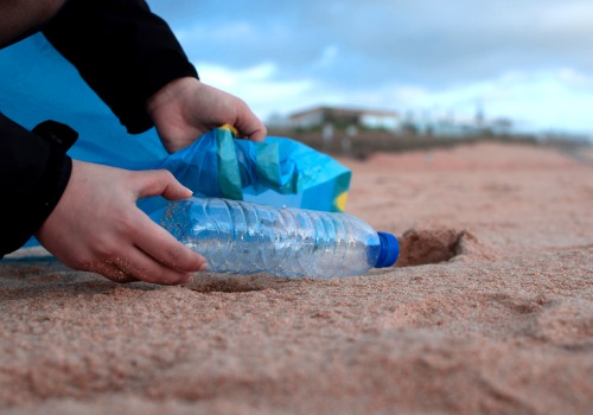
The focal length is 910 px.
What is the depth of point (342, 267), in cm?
85.0
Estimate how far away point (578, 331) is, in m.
0.58
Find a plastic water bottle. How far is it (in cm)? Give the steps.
Pixel: (278, 240)
Edge pixels: (161, 223), (396, 254)
Size in pixels = √((396 - 161)² + (254 - 223)²) = 237 px
Physical size ≈ 21.0 cm
Distance = focal length · physical size / size in pixels = 910 · 21.0 / 237 = 80.6 cm
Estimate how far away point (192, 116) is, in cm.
83.0
